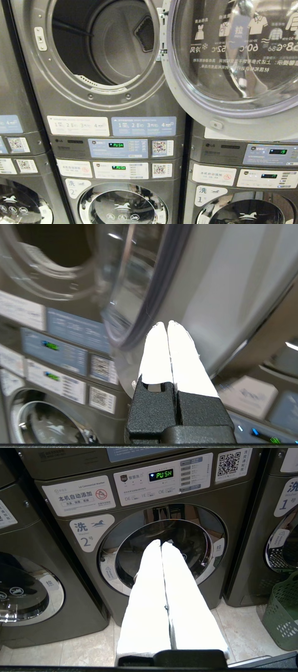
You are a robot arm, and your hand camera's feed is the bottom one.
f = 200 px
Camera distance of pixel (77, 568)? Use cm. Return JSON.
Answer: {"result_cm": 90.5}
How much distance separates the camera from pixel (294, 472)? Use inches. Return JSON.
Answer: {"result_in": 25.1}
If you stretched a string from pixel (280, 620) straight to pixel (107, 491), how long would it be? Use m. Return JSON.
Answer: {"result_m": 1.030}
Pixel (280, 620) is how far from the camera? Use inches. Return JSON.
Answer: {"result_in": 40.7}
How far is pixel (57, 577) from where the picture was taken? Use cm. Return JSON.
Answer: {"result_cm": 84.8}
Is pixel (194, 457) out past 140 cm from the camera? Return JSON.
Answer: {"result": false}
